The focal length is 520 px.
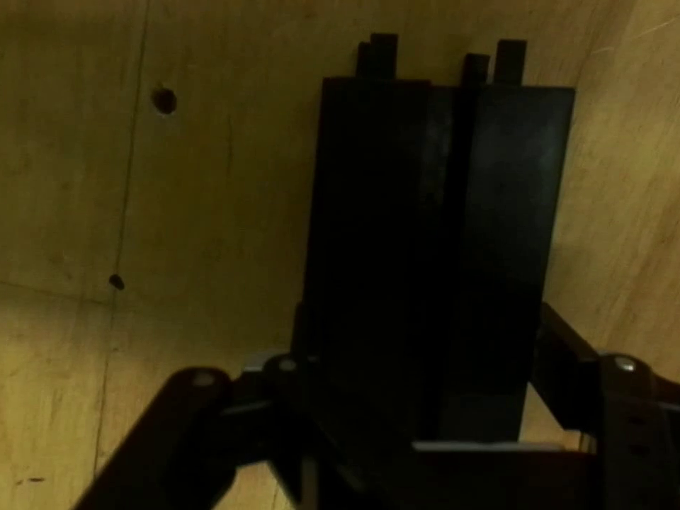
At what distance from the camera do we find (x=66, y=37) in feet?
0.562

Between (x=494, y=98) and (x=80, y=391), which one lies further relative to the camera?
(x=80, y=391)

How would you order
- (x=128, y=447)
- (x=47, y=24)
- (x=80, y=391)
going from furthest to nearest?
(x=80, y=391) > (x=47, y=24) > (x=128, y=447)

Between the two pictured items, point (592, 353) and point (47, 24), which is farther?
point (47, 24)

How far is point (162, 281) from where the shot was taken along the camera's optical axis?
0.643ft

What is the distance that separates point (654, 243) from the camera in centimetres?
19.1

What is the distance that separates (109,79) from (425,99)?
109 millimetres

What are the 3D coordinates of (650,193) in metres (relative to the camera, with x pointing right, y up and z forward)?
(0.109, 0.022, 0.186)

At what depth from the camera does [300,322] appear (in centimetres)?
14.7

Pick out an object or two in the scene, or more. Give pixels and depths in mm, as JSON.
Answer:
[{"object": "flat black block", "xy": [508, 213], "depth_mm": 140}]

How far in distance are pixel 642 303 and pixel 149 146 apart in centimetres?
18.9

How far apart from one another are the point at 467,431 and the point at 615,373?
0.049 metres

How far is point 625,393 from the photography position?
0.350ft

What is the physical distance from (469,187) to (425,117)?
0.071 feet

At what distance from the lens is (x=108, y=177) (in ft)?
0.606

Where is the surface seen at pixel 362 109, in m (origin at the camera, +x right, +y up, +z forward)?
(0.006, 0.038, 0.136)

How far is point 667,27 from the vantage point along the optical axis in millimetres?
171

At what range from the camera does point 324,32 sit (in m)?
0.171
